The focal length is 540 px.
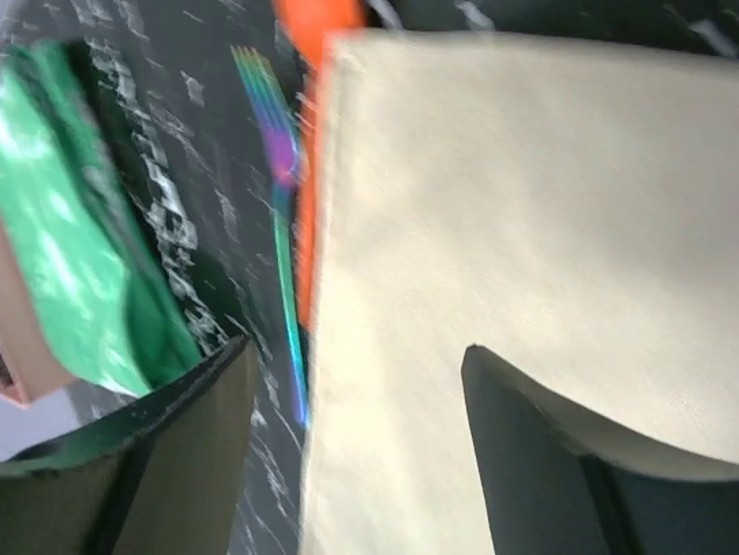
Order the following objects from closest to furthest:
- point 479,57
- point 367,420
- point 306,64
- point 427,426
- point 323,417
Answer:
1. point 479,57
2. point 306,64
3. point 427,426
4. point 367,420
5. point 323,417

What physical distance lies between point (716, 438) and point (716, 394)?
15 mm

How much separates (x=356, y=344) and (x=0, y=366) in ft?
1.921

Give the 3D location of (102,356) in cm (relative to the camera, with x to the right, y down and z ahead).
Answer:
(-21.7, 6.5, 42.8)

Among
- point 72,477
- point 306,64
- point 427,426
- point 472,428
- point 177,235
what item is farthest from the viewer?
point 177,235

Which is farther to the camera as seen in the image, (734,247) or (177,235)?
(177,235)

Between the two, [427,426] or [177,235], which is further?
[177,235]

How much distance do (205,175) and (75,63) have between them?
0.160 metres

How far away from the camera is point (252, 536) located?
453mm

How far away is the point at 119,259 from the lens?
366 millimetres

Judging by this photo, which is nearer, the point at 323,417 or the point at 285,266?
the point at 285,266

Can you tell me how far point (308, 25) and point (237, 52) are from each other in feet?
0.206

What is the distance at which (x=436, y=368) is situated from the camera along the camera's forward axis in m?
0.235

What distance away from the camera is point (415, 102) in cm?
19.7

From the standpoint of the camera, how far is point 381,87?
204 millimetres

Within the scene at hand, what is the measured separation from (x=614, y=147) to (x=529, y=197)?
3.1 centimetres

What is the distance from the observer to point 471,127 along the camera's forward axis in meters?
0.185

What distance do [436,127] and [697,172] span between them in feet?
0.279

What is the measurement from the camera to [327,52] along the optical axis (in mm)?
208

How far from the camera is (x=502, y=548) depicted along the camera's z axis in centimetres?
10.9

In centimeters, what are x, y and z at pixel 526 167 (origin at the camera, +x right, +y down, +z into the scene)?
(5.2, -3.6, 17.6)

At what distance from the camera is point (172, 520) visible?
86 mm

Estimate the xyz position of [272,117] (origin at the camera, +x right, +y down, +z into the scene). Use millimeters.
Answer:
(-46, -75, 251)
